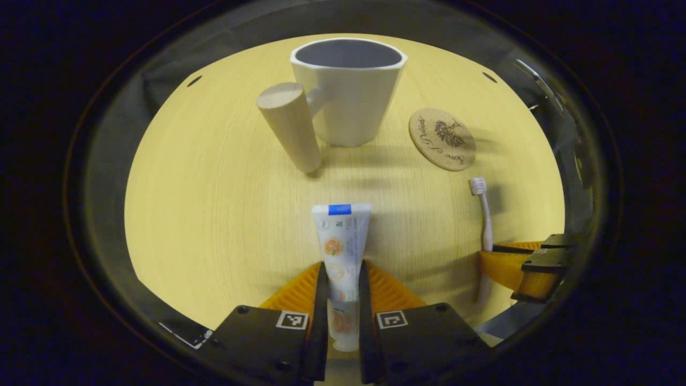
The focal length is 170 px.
farther from lens, the white cup at column 351, row 90 or the white toothpaste tube at column 341, row 236 = The white toothpaste tube.
direct distance the white cup at column 351, row 90–the round cork coaster at column 442, row 139 = 15.2 cm.
point column 468, row 191 z distance from camera = 17.4 cm.
distance from camera to the wooden desktop at column 214, row 214 = 17.1 cm.
point column 367, row 73-the round cork coaster at column 442, row 139 closer to camera = Point column 367, row 73.
nearest to cam (point column 319, row 281|the toothbrush at column 484, row 212) = Point column 319, row 281.
point column 255, row 113 camera distance = 20.4 cm.
point column 299, row 142 or point column 422, row 195 in front = Point column 299, row 142.
